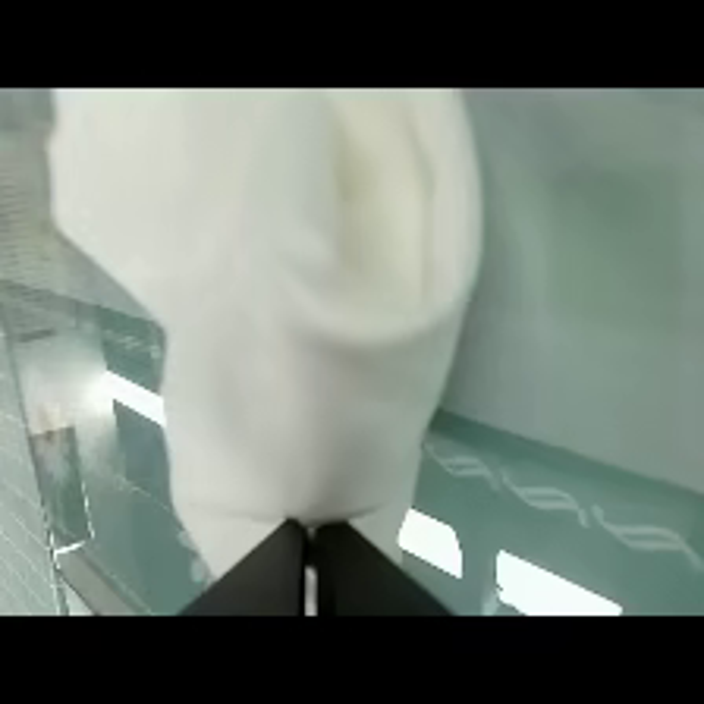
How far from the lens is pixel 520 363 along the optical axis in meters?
0.24

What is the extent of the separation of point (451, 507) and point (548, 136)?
14.4 centimetres

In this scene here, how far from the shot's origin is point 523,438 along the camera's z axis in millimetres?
250

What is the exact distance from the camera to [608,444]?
0.733 feet

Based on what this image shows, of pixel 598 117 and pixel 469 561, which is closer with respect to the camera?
pixel 598 117

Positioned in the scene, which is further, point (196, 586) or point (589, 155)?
point (196, 586)

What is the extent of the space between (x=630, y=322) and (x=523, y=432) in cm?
5.7

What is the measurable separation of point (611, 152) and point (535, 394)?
7.9 cm

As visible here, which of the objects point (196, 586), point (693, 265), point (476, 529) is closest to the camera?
point (693, 265)

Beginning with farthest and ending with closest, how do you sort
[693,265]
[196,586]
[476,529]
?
[196,586]
[476,529]
[693,265]

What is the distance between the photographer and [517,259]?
234 millimetres

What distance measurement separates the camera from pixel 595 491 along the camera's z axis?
23.2 centimetres

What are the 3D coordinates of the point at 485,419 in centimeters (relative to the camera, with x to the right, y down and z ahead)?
(6.5, 1.0, 26.2)

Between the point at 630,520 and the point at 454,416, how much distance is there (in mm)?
73

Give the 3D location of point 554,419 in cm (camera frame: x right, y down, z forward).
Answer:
(8.2, 0.9, 23.8)

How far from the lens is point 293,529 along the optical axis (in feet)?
0.58

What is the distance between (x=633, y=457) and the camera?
0.22 meters

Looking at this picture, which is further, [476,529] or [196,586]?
[196,586]

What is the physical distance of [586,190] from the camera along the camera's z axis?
0.21 meters

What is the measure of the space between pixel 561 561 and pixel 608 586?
0.058 feet

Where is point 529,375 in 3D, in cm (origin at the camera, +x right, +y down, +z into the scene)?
(7.5, -0.5, 24.1)

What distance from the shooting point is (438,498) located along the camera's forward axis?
293mm
